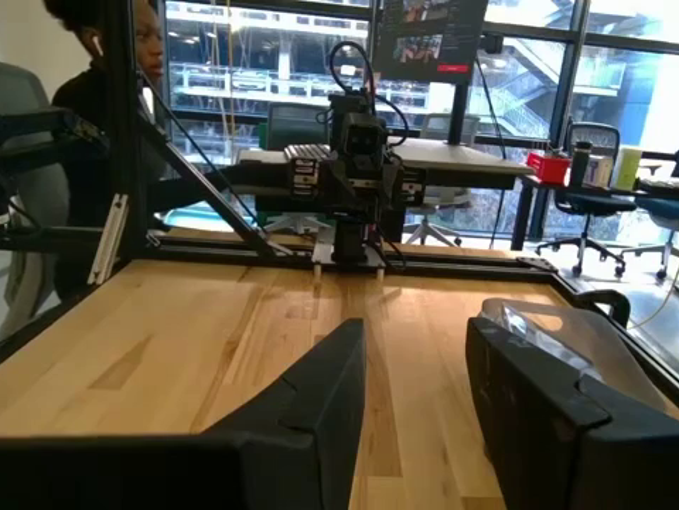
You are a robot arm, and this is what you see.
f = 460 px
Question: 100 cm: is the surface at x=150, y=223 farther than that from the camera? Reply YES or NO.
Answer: NO.

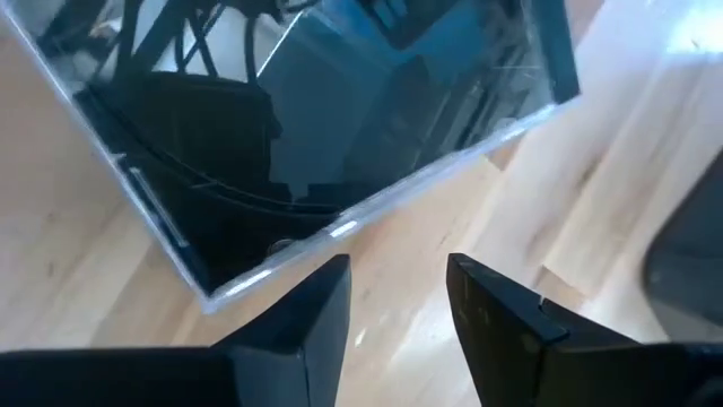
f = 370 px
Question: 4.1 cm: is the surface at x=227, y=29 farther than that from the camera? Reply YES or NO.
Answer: YES.

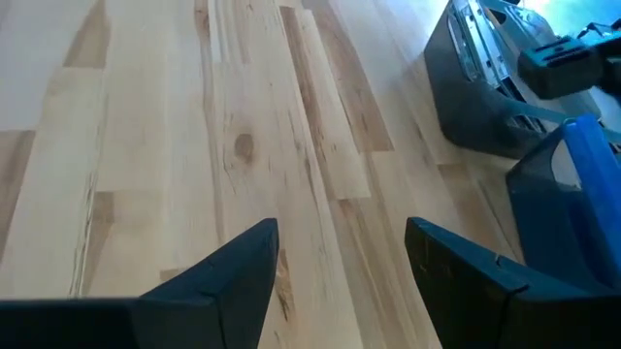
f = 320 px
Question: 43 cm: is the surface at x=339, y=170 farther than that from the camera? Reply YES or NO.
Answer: NO.

